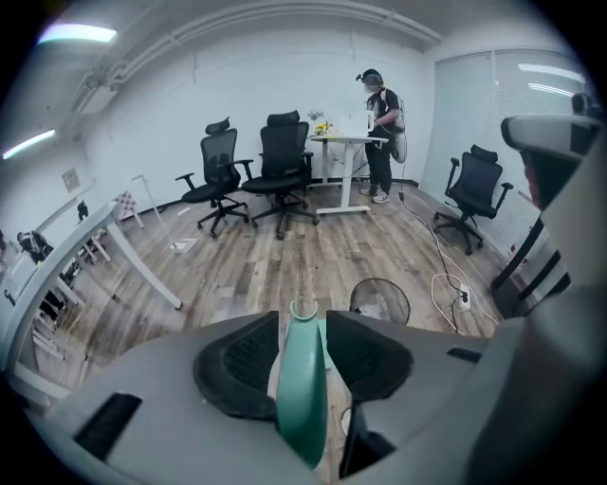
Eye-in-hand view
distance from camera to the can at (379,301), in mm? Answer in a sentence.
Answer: The distance between the lens and the can at (379,301) is 747 mm.
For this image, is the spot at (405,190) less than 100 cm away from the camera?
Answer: No
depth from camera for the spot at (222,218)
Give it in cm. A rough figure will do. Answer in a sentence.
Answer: In camera coordinates, the spot at (222,218) has a depth of 167 cm.
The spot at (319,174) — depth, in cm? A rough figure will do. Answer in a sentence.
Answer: The camera sees the spot at (319,174) at a depth of 239 cm.
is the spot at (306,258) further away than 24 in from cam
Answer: Yes
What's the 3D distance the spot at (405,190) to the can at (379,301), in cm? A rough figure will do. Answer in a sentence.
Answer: From the spot at (405,190) to the can at (379,301) it is 230 cm.
